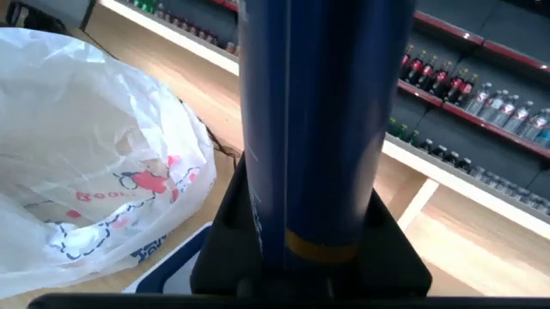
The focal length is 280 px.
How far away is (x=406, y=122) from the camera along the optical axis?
1.873 meters

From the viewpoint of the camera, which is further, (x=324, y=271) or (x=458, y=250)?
(x=458, y=250)

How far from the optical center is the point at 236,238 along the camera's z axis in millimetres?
75

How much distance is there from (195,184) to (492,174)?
81.15 inches

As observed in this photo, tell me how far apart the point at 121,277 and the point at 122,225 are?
49mm

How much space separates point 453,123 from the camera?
1.771 metres

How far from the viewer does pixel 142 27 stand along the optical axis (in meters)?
0.675

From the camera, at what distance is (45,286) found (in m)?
0.187

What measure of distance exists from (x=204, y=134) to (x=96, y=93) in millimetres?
148

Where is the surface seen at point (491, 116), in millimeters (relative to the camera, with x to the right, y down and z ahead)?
(1353, -248, 1691)

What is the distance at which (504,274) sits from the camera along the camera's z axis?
486mm

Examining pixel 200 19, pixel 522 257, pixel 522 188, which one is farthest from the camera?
pixel 200 19

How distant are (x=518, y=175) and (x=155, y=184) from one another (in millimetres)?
2150

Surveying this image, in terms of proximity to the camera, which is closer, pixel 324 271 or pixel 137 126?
pixel 324 271

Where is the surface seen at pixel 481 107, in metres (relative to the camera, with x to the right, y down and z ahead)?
(1.306, -0.303, 1.706)

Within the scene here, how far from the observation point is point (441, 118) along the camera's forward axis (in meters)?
1.791

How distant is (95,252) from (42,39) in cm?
25.5

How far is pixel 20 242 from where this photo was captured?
20.6 centimetres

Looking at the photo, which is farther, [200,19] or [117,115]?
[200,19]

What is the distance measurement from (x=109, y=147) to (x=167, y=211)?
0.680 ft

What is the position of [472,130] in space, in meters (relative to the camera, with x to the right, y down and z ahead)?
(1.273, -0.163, 1.743)

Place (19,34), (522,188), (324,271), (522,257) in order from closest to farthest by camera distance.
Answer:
(324,271) → (19,34) → (522,257) → (522,188)

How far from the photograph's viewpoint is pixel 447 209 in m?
0.499
